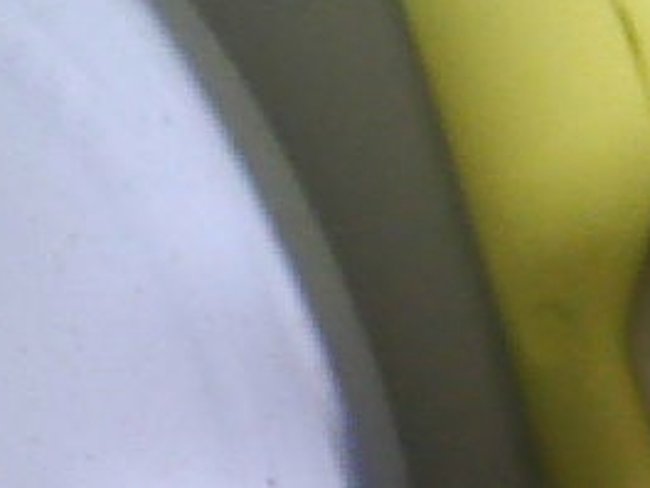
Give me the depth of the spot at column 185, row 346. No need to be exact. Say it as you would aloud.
fourteen centimetres

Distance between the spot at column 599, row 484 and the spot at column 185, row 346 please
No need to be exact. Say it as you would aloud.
five centimetres

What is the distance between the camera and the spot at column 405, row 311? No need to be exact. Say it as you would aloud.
fourteen centimetres

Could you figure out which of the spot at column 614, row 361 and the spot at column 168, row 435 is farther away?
the spot at column 168, row 435

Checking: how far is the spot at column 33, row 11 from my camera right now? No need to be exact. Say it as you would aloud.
fourteen centimetres

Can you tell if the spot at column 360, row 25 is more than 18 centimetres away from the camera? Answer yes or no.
no

